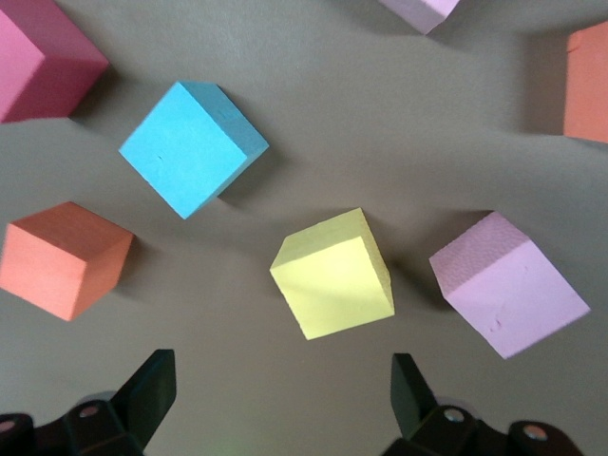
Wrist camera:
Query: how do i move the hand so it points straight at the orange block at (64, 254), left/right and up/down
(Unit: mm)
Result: left by 163 mm, up by 38 mm
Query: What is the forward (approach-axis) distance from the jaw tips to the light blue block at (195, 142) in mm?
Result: 65 mm
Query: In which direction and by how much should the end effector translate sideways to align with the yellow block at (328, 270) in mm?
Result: right by 24 mm
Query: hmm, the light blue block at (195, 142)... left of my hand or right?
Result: left
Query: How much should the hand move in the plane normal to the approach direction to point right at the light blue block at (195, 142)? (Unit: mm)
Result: left by 56 mm, up by 111 mm
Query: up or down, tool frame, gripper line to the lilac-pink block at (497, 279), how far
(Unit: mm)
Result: up by 28 mm
